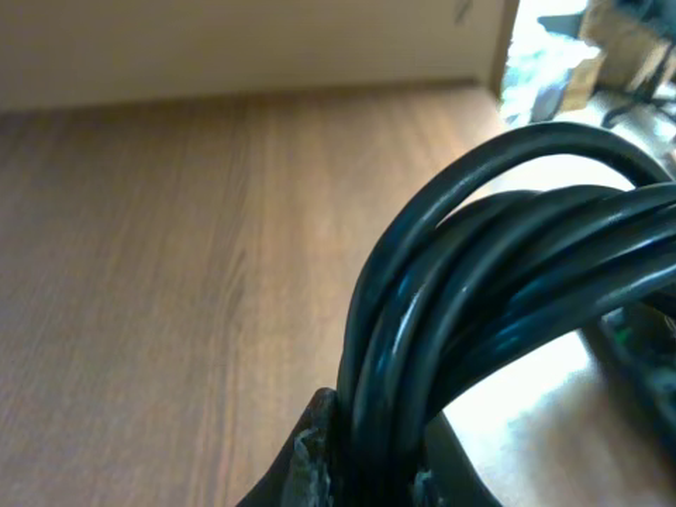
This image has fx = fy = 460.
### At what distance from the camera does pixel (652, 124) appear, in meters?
about 2.156 meters

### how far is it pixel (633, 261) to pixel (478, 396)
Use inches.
about 13.2 inches

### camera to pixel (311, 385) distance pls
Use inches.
about 15.1 inches

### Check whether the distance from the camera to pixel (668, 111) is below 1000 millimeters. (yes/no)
no

